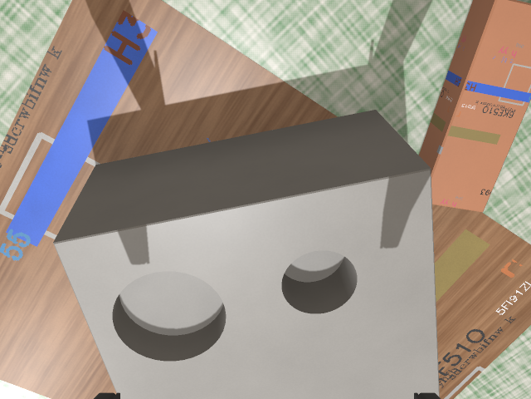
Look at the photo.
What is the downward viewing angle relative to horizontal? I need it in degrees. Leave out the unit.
63
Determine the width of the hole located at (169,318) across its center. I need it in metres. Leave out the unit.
0.048
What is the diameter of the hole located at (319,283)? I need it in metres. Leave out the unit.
0.032
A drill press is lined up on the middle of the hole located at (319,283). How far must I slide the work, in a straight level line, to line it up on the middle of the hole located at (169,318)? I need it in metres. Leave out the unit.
0.066
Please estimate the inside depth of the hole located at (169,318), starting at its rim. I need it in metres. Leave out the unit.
0.017
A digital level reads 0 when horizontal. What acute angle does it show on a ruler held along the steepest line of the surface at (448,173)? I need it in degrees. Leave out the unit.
0
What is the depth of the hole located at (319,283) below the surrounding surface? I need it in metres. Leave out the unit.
0.024
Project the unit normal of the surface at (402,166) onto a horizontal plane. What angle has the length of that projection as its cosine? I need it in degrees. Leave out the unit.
0
